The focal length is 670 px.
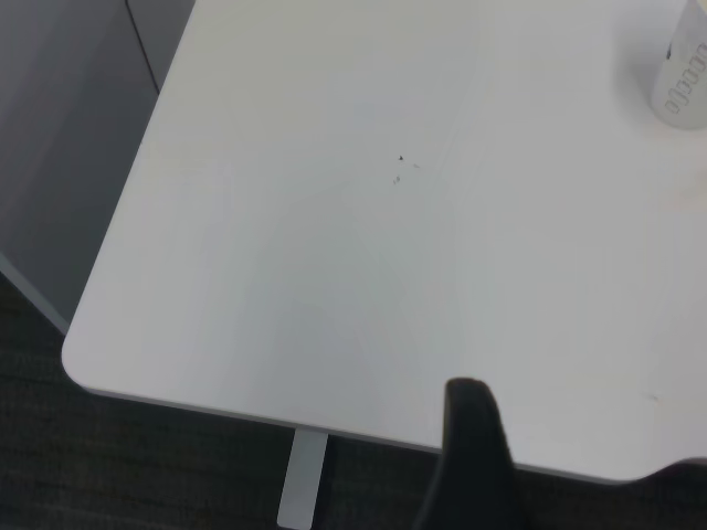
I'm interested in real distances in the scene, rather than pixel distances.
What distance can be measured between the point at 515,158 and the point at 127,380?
0.355m

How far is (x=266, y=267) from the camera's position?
52.8 cm

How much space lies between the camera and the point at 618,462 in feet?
1.515

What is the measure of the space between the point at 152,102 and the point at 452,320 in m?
0.858

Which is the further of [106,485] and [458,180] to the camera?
[106,485]

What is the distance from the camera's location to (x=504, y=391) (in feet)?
1.587

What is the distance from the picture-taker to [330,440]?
137.8 centimetres

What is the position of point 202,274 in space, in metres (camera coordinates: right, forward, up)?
(-0.123, 0.525, -0.001)

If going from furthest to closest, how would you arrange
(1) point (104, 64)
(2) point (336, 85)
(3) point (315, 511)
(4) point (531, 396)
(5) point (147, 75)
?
(3) point (315, 511) → (5) point (147, 75) → (1) point (104, 64) → (2) point (336, 85) → (4) point (531, 396)

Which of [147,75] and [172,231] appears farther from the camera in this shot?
[147,75]

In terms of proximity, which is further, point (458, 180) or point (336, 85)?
point (336, 85)

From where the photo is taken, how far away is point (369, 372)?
0.490m

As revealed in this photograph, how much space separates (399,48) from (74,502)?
1130mm

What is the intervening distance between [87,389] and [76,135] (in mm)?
579

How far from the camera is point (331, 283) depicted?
1.711 feet

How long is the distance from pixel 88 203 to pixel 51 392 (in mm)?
594

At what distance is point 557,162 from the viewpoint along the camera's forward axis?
572 millimetres

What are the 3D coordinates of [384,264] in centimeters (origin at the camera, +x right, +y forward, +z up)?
(1.9, 52.9, 0.7)

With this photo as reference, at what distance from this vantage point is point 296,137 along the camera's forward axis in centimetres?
58.4

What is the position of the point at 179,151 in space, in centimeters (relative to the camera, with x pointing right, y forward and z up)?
(-15.4, 57.6, 10.3)

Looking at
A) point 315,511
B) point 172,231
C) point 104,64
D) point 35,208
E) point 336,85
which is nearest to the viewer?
point 172,231

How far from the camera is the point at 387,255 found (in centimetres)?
53.2

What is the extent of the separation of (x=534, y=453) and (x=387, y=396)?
0.107 metres
